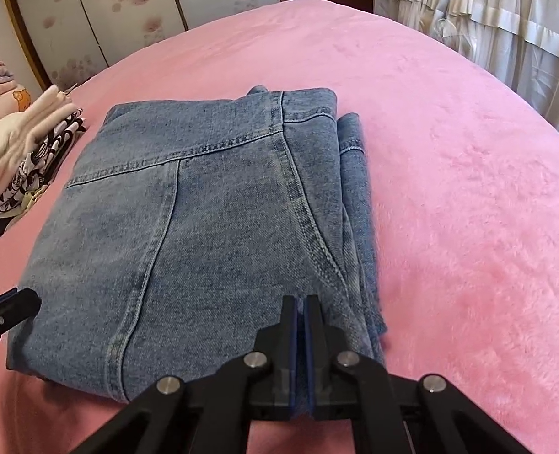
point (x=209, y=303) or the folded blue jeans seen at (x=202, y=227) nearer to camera Point (x=209, y=303)
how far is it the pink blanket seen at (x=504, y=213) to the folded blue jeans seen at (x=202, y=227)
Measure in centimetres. 19.8 cm
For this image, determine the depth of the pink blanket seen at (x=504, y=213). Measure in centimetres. 14.3 cm
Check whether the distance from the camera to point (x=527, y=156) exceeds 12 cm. Yep
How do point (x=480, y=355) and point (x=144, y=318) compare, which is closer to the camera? Point (x=480, y=355)
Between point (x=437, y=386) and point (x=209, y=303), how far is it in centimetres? 11.1 cm
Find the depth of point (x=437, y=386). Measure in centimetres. 5.9 cm
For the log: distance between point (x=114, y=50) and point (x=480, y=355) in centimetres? 247.4 cm
